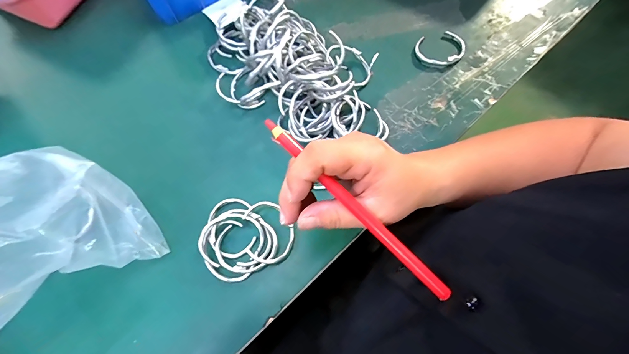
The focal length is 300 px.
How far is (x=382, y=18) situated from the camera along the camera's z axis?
0.432m

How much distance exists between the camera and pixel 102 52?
1.512 feet

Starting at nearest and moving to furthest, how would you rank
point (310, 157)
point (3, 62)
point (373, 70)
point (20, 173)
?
point (310, 157)
point (20, 173)
point (373, 70)
point (3, 62)

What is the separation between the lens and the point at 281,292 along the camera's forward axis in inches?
12.41

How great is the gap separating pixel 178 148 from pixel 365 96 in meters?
0.253

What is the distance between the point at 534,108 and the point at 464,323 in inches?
50.56

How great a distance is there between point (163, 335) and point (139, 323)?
0.031m

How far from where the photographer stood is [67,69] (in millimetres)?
454

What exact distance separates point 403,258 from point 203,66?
1.249 feet

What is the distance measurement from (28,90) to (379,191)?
54.5 cm

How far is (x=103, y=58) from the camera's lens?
0.458m

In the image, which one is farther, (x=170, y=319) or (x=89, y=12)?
(x=89, y=12)

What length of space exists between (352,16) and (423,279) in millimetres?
391

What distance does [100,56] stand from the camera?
0.460 metres

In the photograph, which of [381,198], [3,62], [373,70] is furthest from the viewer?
[3,62]

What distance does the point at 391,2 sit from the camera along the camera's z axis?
44.8cm

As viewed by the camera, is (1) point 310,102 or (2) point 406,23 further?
(2) point 406,23

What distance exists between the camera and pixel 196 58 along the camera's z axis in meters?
0.431

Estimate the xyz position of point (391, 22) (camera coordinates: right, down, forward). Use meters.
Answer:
(0.111, -0.222, 0.427)

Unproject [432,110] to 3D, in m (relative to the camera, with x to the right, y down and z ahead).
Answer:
(0.151, -0.086, 0.378)

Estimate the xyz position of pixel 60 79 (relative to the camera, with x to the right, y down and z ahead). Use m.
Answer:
(-0.385, -0.148, 0.448)

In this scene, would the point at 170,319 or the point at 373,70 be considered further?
the point at 373,70

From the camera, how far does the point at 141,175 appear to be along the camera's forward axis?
1.208 feet
